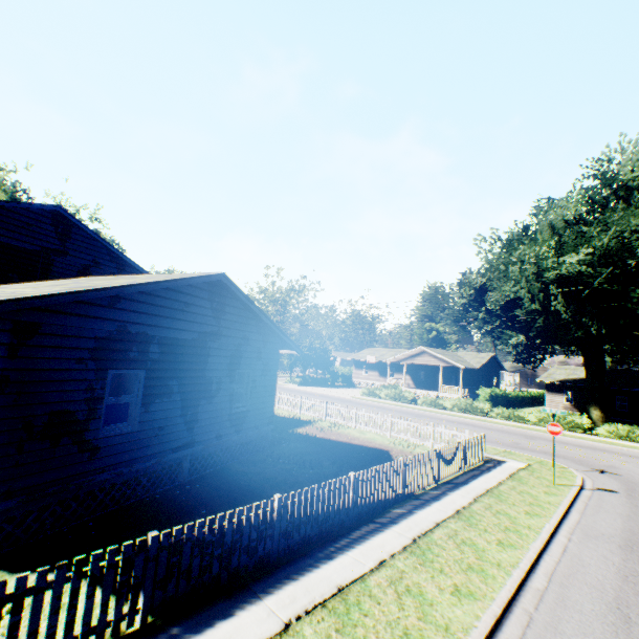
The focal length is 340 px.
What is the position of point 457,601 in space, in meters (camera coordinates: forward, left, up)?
(5.99, -2.44, -5.02)

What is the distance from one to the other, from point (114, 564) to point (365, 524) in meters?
5.84

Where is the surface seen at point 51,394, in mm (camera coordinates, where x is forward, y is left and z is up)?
(6952, 5613, -1579)

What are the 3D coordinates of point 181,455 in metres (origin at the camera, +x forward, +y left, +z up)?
(10.11, 4.18, -4.12)

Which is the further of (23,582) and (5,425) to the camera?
(5,425)

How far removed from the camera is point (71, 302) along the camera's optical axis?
286 inches

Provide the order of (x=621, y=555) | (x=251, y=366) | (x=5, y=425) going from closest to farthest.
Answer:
(x=5, y=425), (x=621, y=555), (x=251, y=366)

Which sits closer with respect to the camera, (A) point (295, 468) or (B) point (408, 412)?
(A) point (295, 468)

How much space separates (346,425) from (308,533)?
14.2 metres

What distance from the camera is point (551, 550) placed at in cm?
829

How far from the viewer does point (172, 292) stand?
9.75 metres

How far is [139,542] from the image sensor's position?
16.3 ft

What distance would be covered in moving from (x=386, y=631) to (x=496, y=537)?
4.72 m

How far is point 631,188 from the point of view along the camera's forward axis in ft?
94.5

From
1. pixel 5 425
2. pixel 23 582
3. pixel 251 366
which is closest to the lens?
pixel 23 582

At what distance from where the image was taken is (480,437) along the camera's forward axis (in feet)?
50.7

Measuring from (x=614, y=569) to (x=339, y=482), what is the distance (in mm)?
6417

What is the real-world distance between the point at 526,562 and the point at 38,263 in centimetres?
2058

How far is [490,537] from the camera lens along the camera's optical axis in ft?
27.6

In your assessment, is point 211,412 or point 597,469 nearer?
point 211,412

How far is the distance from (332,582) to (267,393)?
8960mm

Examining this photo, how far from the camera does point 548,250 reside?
2656cm

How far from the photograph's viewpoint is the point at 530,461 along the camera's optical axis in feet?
53.1
